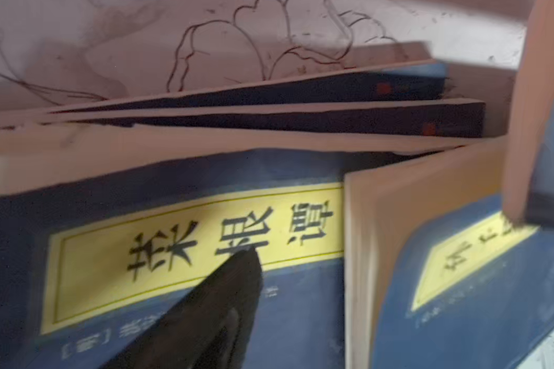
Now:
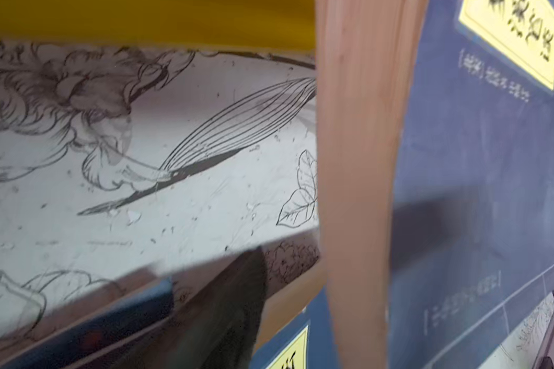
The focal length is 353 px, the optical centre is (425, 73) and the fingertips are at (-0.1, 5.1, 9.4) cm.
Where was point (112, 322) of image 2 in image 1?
[398, 82]
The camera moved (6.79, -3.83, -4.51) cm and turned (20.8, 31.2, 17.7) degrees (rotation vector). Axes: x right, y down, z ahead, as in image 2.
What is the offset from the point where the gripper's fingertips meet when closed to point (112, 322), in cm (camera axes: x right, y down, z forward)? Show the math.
Same point in image 1: (398, 82)
Lens distortion: small
Corrected for the turn = (398, 82) rotated by (-20.8, -31.2, -17.7) degrees = (190, 286)
Parallax in x = 190 - 112 = 78 px
Pixels from centre = 190 - 425 = -235 px
Depth = (focal length · move right - pixels from centre · move ahead) / parallax = (353 · 6.79 - (-235) · (-4.51)) / 78 = (2396.87 - 1059.85) / 78 = 1337.02 / 78 = 17.1 cm
Right of the camera ≈ -15.2 cm
Down from the camera ≈ 11.3 cm
Offset = (right, down, depth) - fingertips = (-15.2, 11.3, 17.1) - (-0.1, 5.1, 9.4) = (-15.1, 6.2, 7.7) cm
Between the fingers? no
